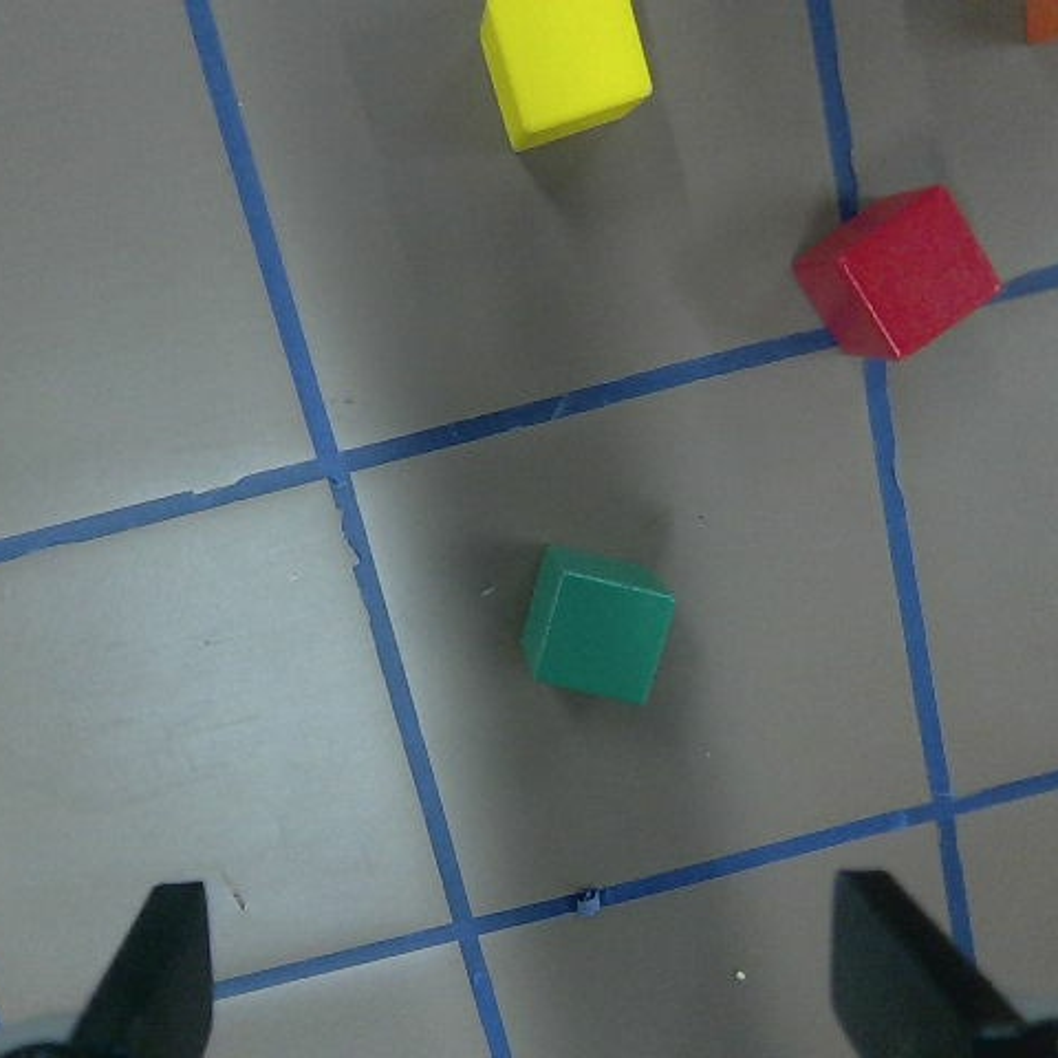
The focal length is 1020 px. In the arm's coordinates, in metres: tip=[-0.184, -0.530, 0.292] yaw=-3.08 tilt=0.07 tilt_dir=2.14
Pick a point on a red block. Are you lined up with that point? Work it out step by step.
Red block: pixel (904, 270)
Going straight down, the gripper lands at: (440, 542)
Gap right in the image ≈ 0.178 m
Gap up in the image ≈ 0.110 m
Image right, in the arm's axes = (cos(yaw), sin(yaw)) = (cos(-3.08), sin(-3.08)) = (-0.998, -0.062)
Image up, in the arm's axes = (-sin(yaw), cos(yaw)) = (0.062, -0.998)
Move = gap right · image right + gap up · image up = 0.178 · (-0.998, -0.062) + 0.110 · (0.062, -0.998) = (-0.171, -0.121) m
New position = tip + move = (-0.184, -0.530) + (-0.171, -0.121) = (-0.355, -0.651) m
Distance to move = √((-0.171)² + (-0.121)²) = 0.209 m
Lined up (within 0.02 m)? 0.209 ≥ 0.02, so no
